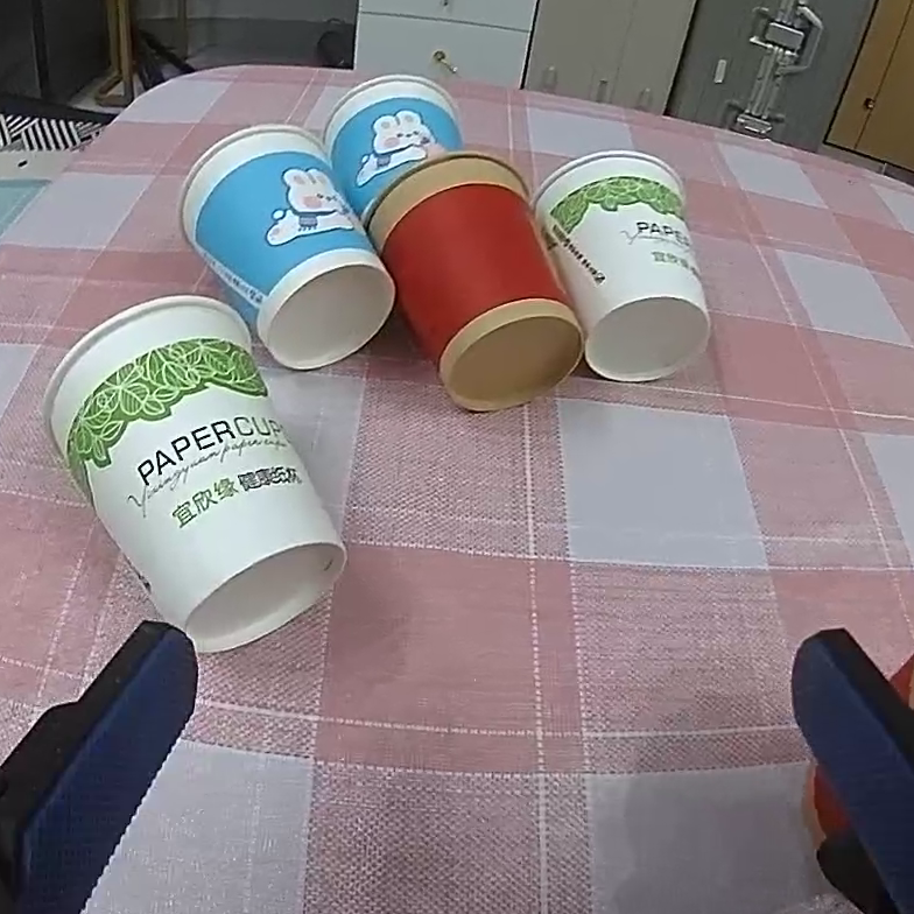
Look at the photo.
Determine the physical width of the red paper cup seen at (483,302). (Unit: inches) 2.3 inches
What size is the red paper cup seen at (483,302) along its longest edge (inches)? 4.1 inches
